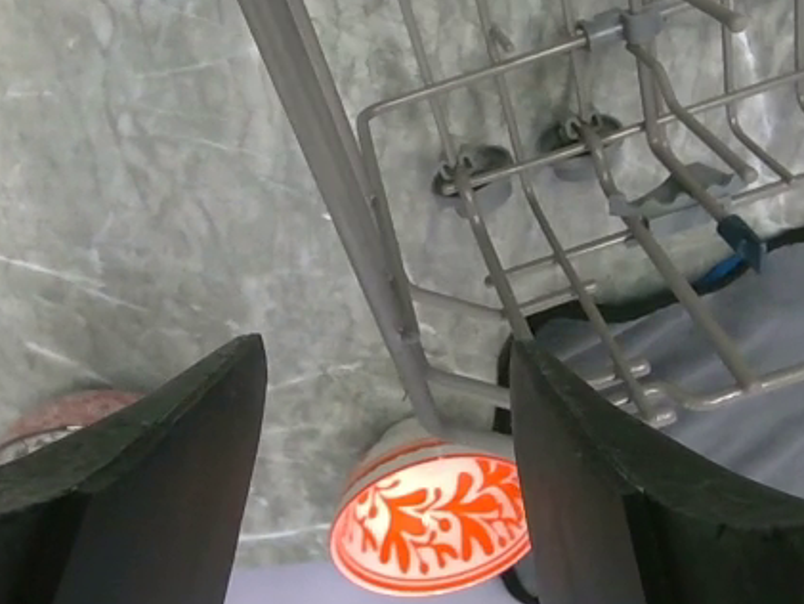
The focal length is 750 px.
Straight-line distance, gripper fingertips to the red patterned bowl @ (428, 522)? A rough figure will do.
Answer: 32 centimeters
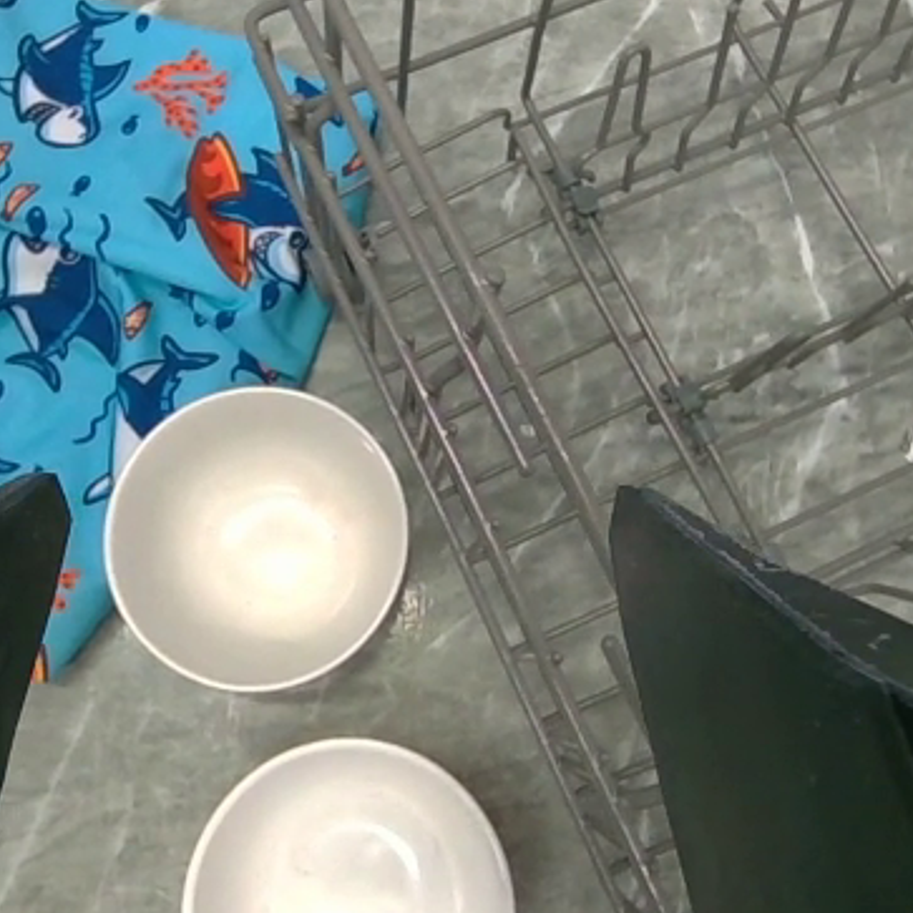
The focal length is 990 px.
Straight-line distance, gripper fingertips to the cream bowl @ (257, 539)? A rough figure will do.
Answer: 29 centimeters
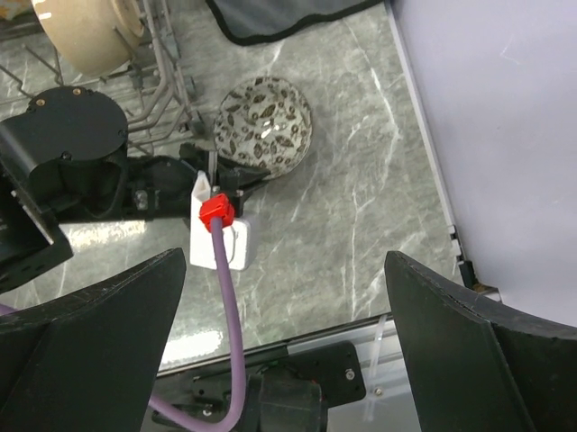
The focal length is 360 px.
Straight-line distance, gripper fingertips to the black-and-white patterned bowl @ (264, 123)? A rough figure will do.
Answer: 31 centimeters
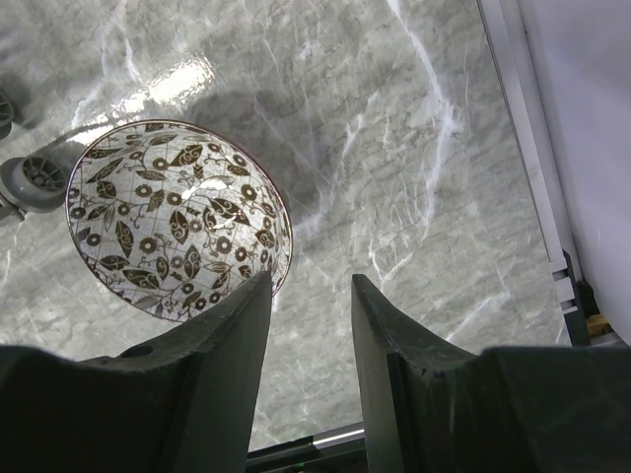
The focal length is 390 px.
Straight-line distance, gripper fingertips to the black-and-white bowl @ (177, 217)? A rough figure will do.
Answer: 13 centimeters
